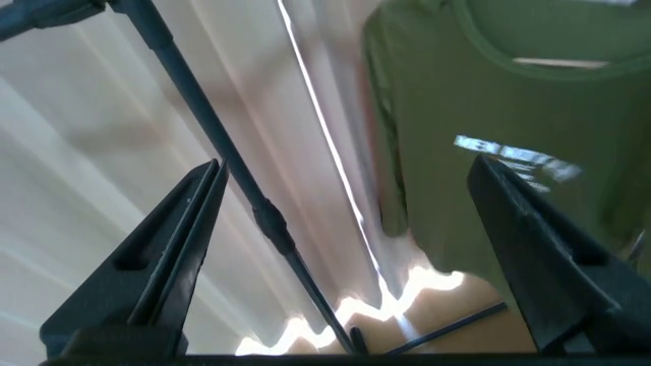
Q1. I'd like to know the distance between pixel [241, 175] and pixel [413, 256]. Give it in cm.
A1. About 82cm.

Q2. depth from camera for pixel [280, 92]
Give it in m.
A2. About 0.58m.

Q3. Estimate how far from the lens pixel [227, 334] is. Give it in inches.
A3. About 43in.

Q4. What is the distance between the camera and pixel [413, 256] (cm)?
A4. About 106cm.

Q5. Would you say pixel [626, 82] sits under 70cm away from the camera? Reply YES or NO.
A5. YES.

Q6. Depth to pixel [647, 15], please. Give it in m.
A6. About 0.27m.

